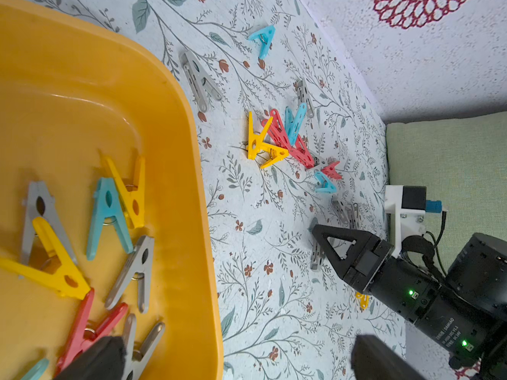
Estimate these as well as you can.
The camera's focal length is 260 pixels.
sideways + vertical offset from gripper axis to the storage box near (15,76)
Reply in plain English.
Move 140 millimeters left and 83 millimeters up.
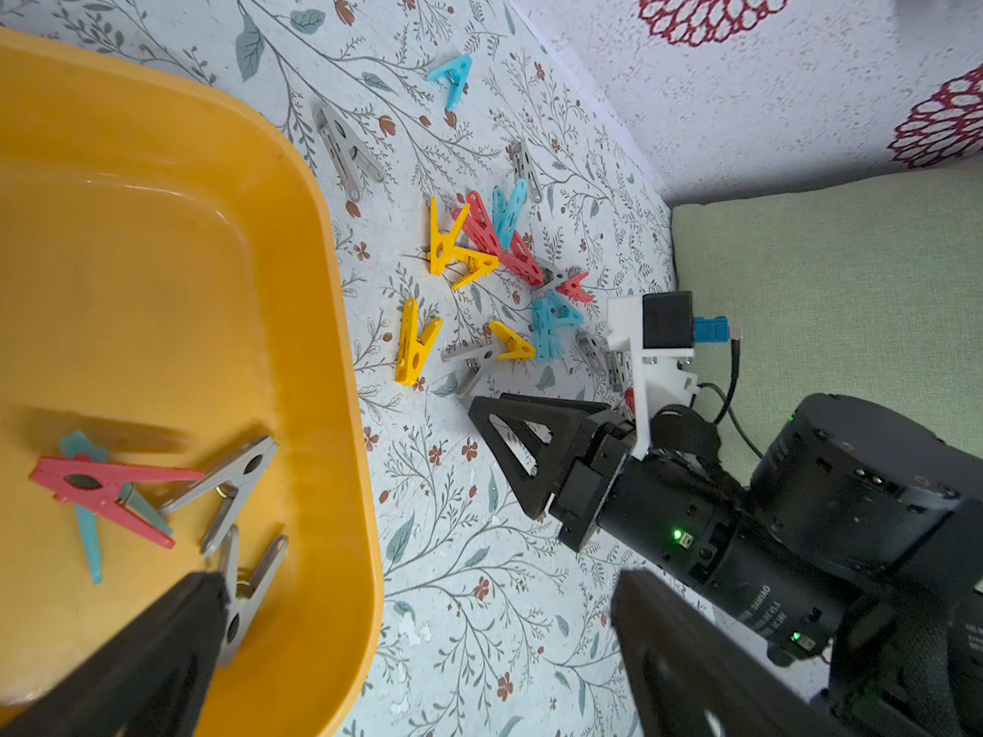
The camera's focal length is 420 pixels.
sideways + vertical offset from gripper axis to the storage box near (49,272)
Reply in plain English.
Move 149 millimeters left and 39 millimeters up.
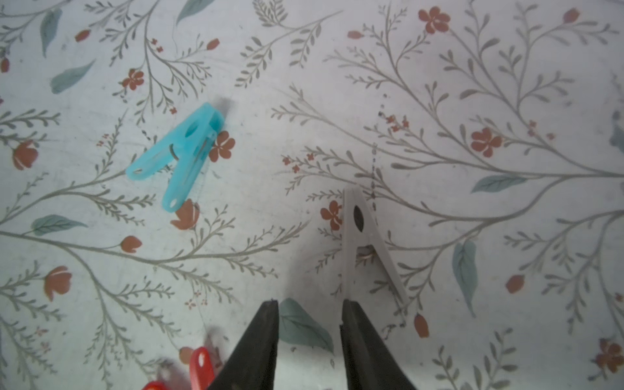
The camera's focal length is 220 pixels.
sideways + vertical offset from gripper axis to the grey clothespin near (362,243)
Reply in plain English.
Move 27 millimeters right and 15 millimeters up.
